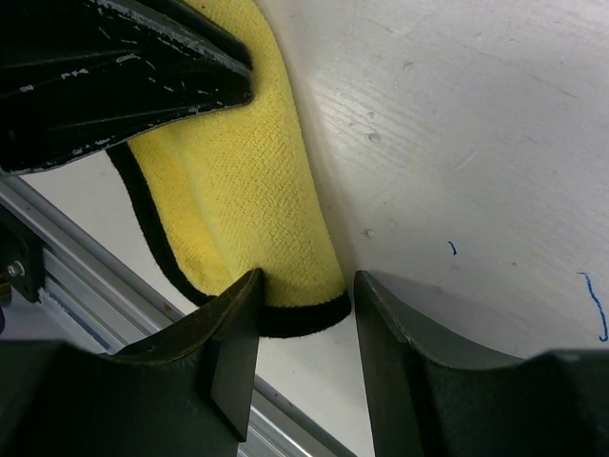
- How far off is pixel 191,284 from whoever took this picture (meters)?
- 0.171 m
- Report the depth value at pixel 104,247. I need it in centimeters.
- 24.9 cm
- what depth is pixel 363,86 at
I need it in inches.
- 4.9 in
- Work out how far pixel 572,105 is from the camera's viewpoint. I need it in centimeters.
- 9.9 cm
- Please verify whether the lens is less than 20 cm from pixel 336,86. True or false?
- true
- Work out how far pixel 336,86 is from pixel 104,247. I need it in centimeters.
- 19.9 cm
